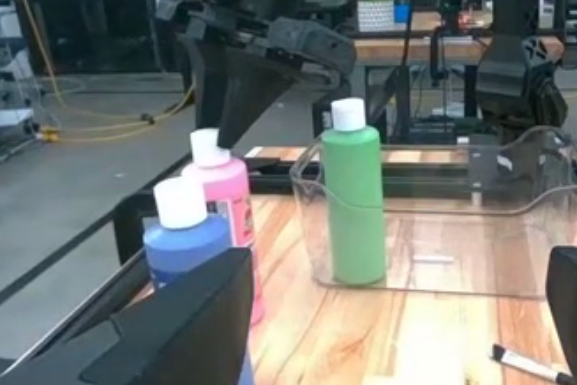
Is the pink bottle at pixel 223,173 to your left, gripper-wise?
yes
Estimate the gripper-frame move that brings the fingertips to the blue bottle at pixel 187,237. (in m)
0.107 m left; 0.088 m down; 0.193 m forward
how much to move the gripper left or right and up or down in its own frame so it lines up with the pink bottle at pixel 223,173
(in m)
0.111 m left; 0.089 m down
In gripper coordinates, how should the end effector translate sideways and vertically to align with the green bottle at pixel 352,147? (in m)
0.017 m left; 0.083 m down
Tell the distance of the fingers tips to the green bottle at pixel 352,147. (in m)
0.356 m
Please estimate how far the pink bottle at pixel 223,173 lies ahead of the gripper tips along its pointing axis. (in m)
0.300 m
